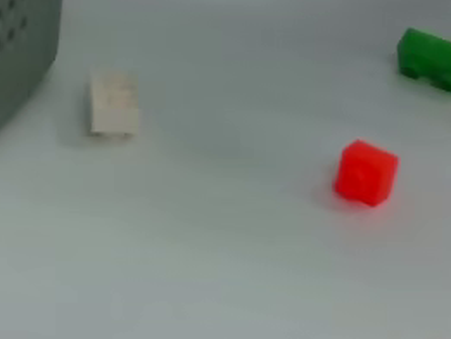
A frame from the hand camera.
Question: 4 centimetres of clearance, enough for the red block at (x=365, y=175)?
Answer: Yes

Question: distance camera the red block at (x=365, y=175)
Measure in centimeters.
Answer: 34.1 centimetres

